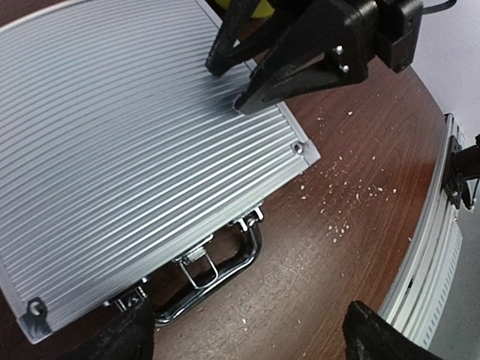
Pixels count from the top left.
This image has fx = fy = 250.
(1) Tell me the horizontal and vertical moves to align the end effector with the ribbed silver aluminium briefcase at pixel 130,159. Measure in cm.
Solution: Left 6.0 cm; up 5.1 cm.
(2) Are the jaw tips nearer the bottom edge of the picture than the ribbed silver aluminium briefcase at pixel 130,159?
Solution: Yes.
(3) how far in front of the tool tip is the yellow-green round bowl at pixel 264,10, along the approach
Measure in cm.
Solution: 25.1 cm.
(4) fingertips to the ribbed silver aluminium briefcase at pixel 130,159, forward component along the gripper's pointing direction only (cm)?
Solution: 4.9 cm.
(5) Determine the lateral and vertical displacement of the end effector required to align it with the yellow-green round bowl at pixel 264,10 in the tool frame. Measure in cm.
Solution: Right 1.7 cm; up 17.5 cm.
